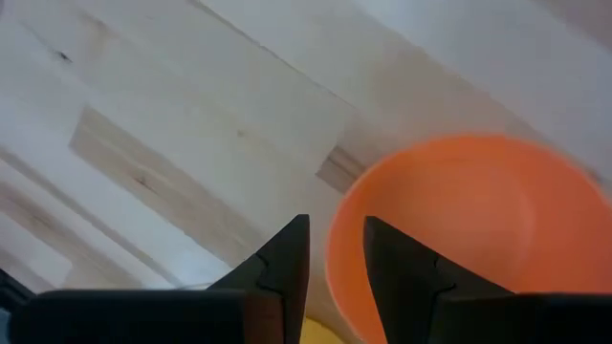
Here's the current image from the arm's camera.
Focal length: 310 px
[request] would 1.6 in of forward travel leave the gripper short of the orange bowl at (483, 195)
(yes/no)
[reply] yes
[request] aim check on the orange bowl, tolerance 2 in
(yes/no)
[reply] no
